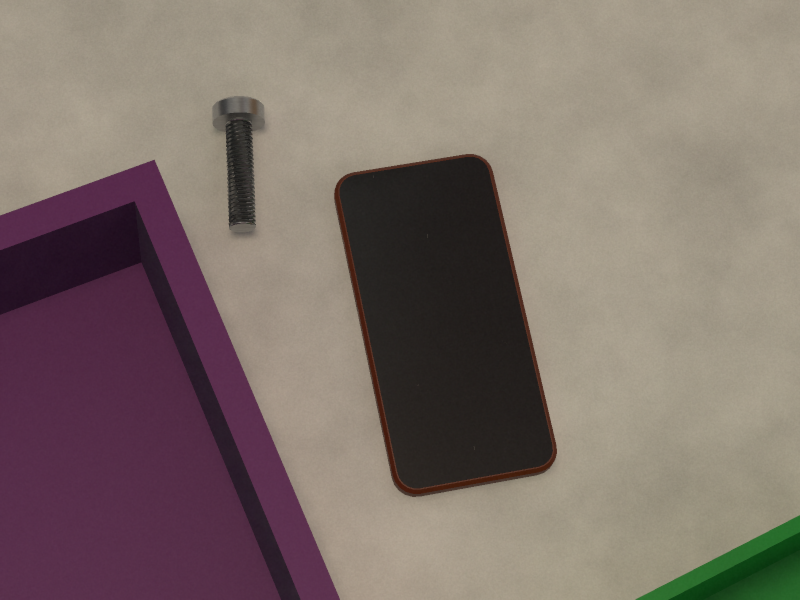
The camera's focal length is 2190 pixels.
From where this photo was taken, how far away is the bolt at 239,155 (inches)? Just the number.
37.1
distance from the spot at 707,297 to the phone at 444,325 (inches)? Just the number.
4.6
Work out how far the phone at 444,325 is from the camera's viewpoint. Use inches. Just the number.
36.8
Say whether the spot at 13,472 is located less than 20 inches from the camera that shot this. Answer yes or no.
No.
